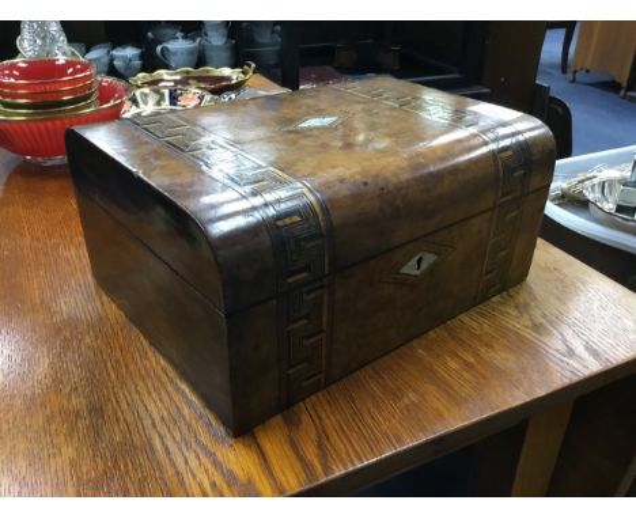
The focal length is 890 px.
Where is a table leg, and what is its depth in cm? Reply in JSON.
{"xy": [541, 451], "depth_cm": 83.8}
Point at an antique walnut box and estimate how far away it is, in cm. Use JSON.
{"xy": [307, 228], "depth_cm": 62.0}
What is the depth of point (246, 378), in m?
0.627
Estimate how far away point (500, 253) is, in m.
0.767
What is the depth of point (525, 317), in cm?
75.8
